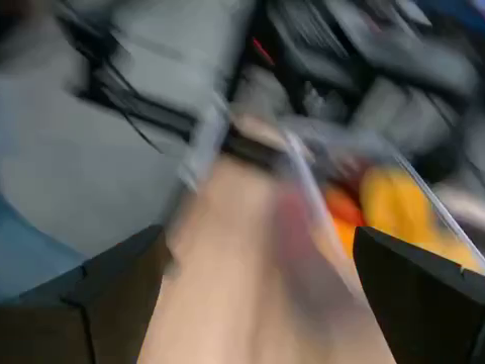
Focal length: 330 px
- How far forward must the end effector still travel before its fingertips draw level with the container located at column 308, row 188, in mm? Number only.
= 231
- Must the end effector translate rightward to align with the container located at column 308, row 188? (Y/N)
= Y
